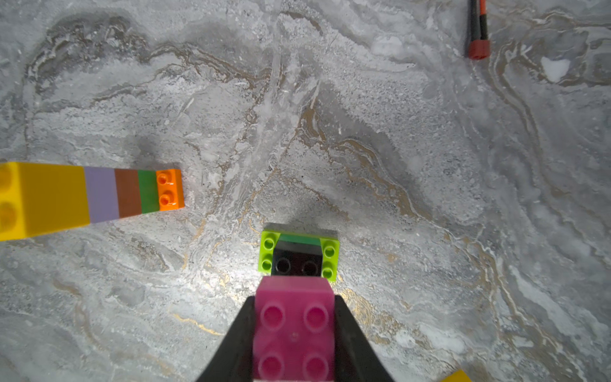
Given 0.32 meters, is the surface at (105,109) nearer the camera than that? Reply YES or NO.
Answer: YES
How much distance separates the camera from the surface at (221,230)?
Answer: Its depth is about 0.186 meters.
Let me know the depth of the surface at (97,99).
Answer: 0.191 meters, roughly.
